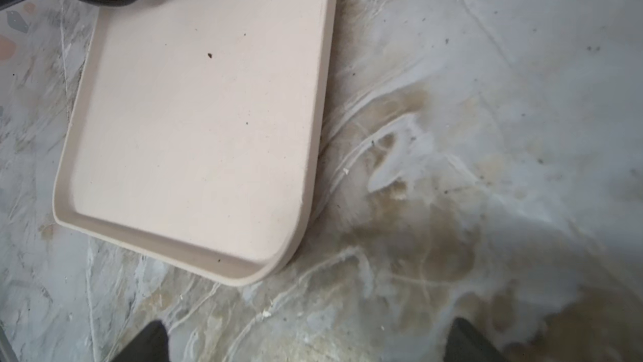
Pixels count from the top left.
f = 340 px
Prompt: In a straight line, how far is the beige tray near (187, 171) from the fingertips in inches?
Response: Approx. 5.1 inches.

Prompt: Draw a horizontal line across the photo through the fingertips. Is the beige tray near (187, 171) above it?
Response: Yes.

